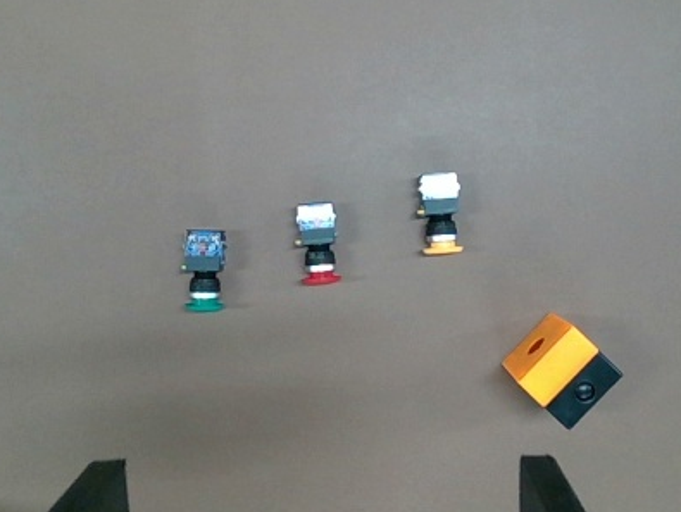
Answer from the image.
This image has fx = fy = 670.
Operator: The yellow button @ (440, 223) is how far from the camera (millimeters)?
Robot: 639 mm
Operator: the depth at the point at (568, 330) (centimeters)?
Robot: 59.2 cm
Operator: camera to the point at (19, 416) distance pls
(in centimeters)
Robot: 69.1 cm
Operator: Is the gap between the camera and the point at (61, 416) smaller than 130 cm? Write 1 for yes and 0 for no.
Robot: 1
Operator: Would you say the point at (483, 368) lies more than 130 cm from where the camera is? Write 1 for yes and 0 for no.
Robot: 0
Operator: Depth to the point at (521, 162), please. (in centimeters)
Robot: 65.2 cm
